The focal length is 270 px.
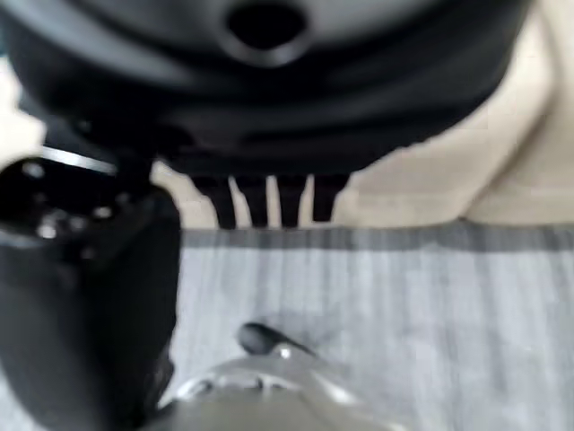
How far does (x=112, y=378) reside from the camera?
0.079 m

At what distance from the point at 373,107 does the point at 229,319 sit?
695 mm

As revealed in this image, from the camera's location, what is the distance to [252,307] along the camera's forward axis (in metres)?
0.667

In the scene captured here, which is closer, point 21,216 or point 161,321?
point 21,216

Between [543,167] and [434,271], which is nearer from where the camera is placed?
[543,167]

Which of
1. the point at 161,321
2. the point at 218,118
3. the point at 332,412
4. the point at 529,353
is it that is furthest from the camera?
the point at 529,353

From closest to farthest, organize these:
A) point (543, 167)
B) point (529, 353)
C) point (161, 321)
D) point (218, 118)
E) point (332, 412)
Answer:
point (218, 118), point (161, 321), point (332, 412), point (543, 167), point (529, 353)

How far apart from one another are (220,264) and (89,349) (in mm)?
685

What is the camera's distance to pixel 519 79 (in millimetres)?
232

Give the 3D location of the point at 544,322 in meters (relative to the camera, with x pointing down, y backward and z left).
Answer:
(0.184, -0.499, -0.486)

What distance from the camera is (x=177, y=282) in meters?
0.091

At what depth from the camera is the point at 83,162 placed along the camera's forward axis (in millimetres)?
66

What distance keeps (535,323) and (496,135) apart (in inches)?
18.09

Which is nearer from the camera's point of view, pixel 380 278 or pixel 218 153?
pixel 218 153

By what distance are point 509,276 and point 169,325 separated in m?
0.665

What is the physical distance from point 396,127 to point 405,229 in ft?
1.986

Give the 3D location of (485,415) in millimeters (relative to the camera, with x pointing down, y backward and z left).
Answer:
(350, -488, -367)

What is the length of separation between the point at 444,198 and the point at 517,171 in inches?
3.09

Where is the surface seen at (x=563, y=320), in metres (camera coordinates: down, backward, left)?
(0.177, -0.490, -0.515)

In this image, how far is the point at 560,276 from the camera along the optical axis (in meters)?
0.510

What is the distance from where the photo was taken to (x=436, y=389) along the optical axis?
0.520 meters

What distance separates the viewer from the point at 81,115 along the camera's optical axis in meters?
0.054

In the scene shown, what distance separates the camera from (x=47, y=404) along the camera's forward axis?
0.261 ft
